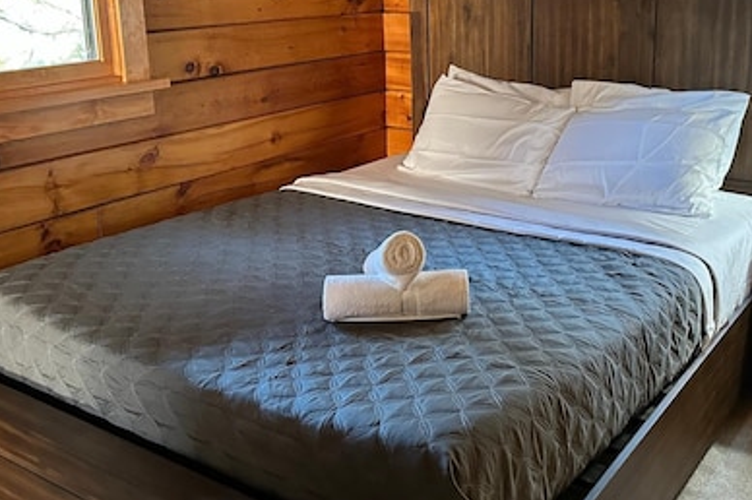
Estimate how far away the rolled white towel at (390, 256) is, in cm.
189.7
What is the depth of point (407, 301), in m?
1.880
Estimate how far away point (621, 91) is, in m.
3.143
